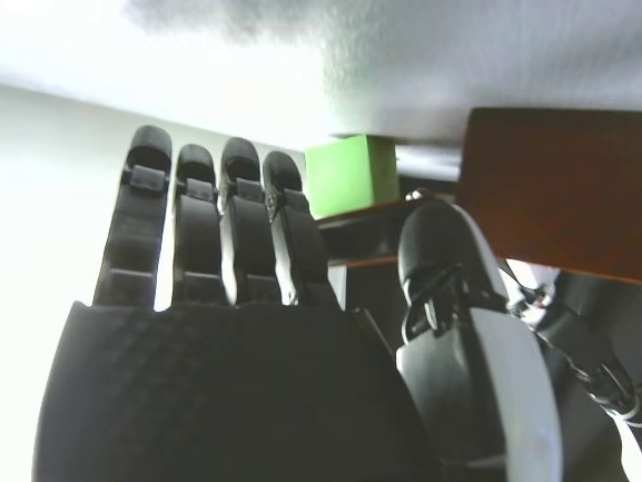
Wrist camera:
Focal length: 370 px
**Could you estimate how far point (41, 158) is from the camera? Give it in millimeters. Number only.**
336

**What depth would a depth sensor at the camera report for point (386, 149)? Give it in millimeters. Number only.**
330

**Point (86, 158) or point (366, 174): which one is farther away from the camera?**
point (86, 158)

